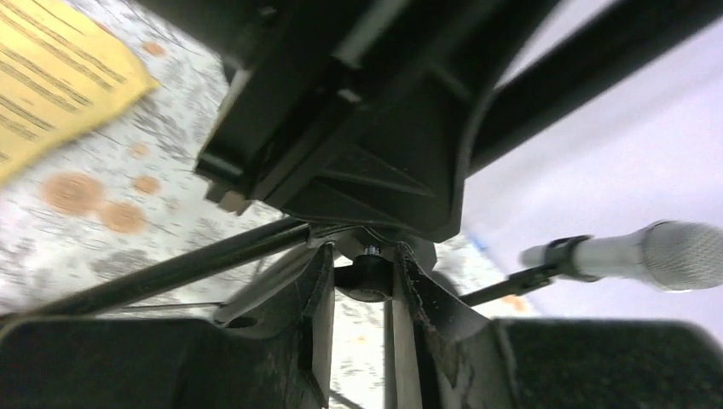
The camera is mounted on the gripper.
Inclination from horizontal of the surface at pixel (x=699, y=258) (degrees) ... 70°
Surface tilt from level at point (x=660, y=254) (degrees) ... 81°
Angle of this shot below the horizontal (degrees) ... 44°
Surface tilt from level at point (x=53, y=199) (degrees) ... 0°
